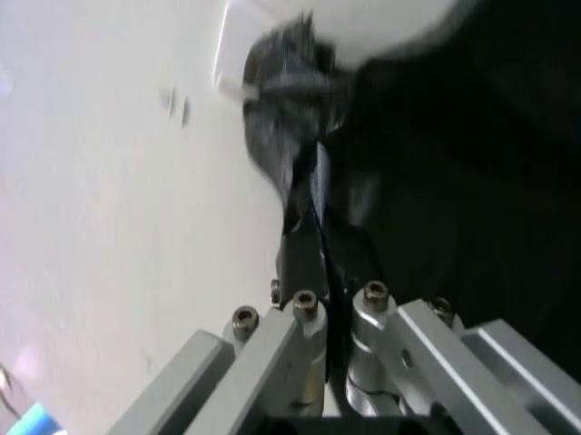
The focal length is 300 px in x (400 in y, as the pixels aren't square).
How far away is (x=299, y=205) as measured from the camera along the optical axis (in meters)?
0.134

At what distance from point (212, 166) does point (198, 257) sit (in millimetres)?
76

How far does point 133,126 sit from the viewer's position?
0.248 meters

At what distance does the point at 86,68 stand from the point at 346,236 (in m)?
0.255

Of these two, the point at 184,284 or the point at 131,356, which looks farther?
the point at 131,356

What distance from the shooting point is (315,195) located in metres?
0.132

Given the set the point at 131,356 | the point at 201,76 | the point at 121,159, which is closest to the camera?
the point at 201,76

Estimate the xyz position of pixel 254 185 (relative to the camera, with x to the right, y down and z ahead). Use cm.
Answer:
(-2.3, -1.9, 21.4)

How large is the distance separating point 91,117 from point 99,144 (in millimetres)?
19

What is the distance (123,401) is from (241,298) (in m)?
0.350

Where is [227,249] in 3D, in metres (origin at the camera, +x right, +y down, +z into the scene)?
(-0.050, 0.019, 0.249)

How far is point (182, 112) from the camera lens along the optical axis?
0.722 ft

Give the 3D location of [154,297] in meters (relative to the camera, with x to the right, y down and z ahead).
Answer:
(-0.146, 0.064, 0.326)

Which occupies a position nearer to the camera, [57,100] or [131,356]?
[57,100]

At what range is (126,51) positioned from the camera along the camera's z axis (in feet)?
0.736

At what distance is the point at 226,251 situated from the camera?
0.250 m

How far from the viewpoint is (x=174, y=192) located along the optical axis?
0.253 metres

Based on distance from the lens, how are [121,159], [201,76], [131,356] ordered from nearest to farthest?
[201,76] < [121,159] < [131,356]

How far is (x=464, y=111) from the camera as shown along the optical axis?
0.507 ft

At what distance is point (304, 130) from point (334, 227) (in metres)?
0.036

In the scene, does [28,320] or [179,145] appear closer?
[179,145]

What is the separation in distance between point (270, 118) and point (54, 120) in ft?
0.903

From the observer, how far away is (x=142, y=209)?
28.2 centimetres
